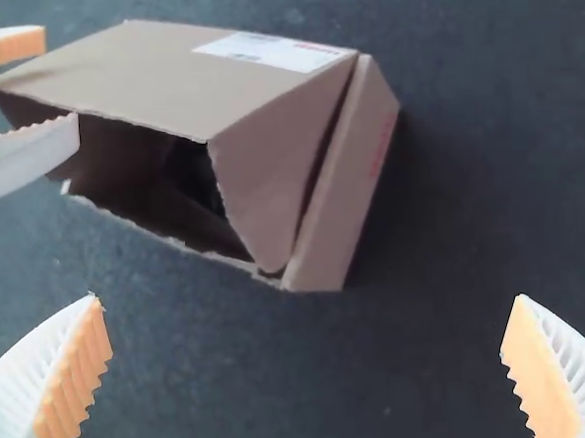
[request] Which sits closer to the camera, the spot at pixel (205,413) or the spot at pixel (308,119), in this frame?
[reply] The spot at pixel (308,119)
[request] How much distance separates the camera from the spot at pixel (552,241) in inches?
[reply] 11.8 in
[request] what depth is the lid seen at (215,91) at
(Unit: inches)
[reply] 8.6 in
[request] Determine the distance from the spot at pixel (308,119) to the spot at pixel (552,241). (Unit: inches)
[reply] 6.8 in
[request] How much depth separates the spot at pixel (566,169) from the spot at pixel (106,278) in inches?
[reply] 4.5 in
